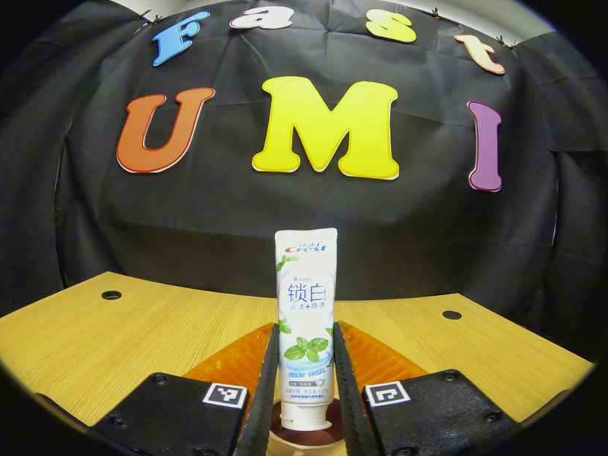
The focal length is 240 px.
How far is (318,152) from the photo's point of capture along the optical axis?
1.611 feet

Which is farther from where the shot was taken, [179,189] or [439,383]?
[179,189]

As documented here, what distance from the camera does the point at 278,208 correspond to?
1.638ft

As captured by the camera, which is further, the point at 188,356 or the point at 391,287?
the point at 391,287

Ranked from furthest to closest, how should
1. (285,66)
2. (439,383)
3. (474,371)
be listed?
1. (285,66)
2. (474,371)
3. (439,383)

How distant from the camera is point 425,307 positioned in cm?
45.9

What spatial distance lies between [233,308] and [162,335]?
0.17 meters

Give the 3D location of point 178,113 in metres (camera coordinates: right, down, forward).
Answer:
(-0.325, -0.334, 0.479)

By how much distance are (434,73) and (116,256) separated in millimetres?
1059

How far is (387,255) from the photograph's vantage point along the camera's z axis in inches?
20.53

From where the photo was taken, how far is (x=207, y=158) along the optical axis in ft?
1.60

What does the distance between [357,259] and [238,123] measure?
44.8 cm

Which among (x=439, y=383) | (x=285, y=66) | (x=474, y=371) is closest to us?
(x=439, y=383)

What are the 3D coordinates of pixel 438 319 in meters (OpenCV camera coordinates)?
(0.274, 0.213, 0.394)

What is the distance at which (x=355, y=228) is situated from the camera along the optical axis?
0.51 meters

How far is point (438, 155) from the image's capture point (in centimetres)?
48.6

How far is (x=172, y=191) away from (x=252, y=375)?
52.1 cm

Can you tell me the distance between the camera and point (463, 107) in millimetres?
467

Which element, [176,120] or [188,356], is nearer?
[188,356]

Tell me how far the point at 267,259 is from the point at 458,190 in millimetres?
505

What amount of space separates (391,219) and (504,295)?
525mm

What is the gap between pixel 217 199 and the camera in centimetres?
49.3

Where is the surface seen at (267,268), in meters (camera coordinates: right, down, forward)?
(-0.082, 0.102, 0.512)
